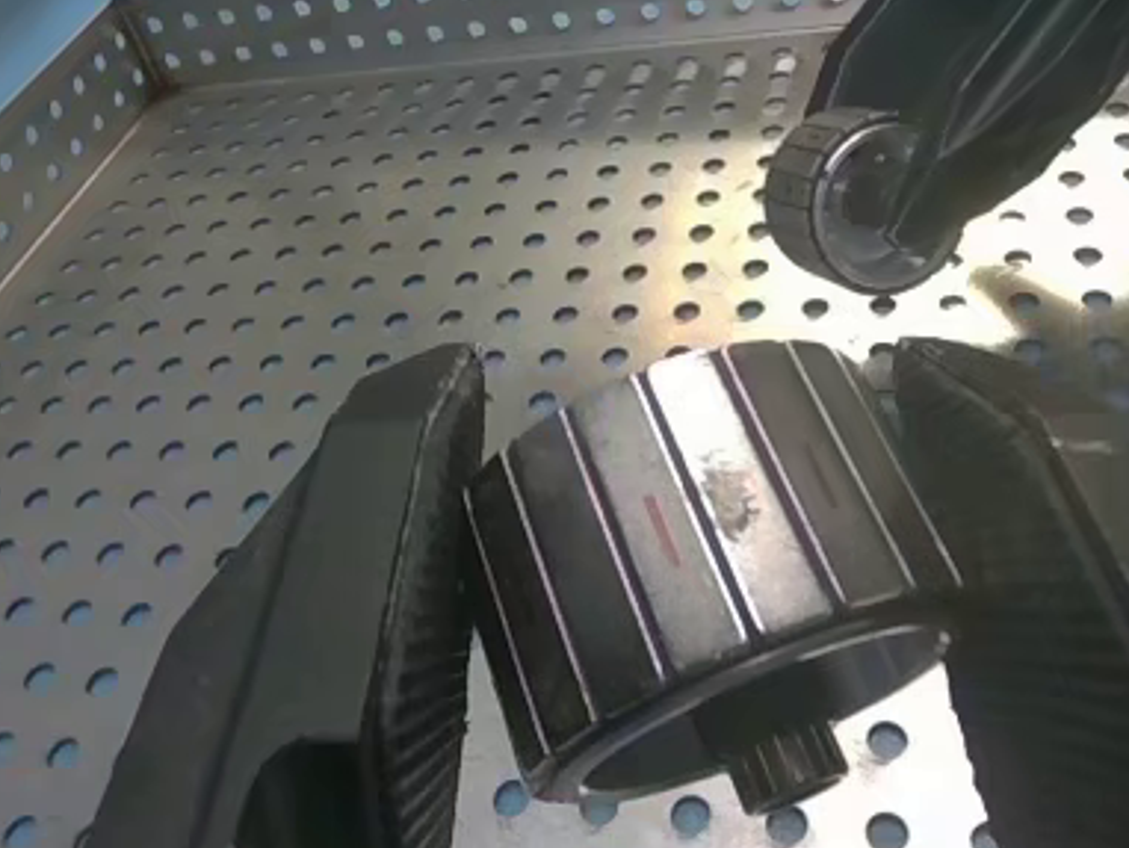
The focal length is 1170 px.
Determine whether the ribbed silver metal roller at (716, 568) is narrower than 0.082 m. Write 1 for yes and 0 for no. 1
